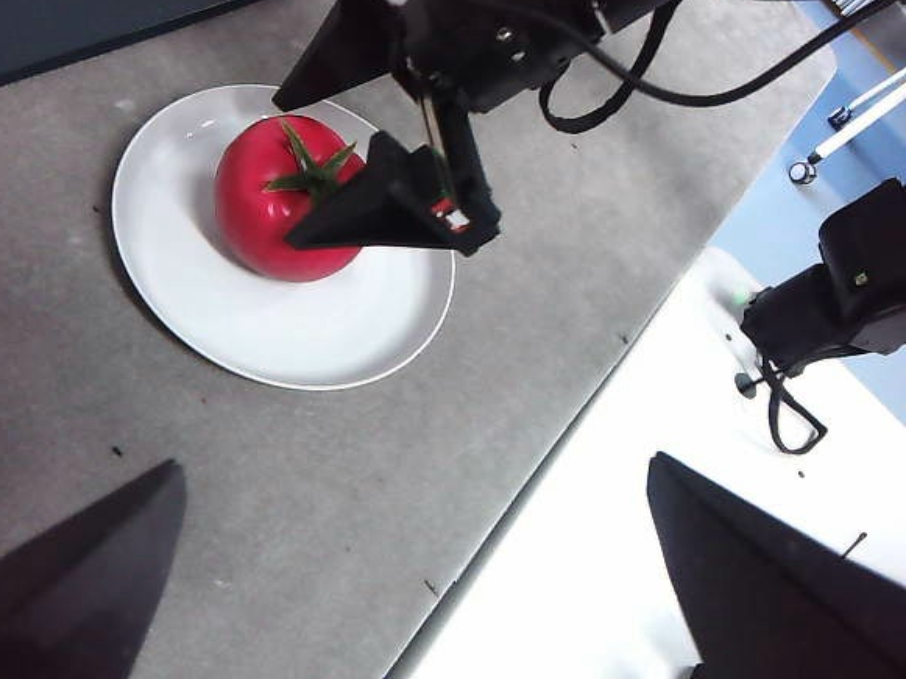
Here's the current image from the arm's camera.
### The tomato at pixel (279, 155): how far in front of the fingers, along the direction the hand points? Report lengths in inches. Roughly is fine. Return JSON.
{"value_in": 10}

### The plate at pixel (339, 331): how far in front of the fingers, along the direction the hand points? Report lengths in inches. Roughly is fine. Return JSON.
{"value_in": 10}

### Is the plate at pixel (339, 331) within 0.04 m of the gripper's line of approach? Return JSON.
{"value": false}

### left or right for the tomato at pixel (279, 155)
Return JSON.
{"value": "left"}

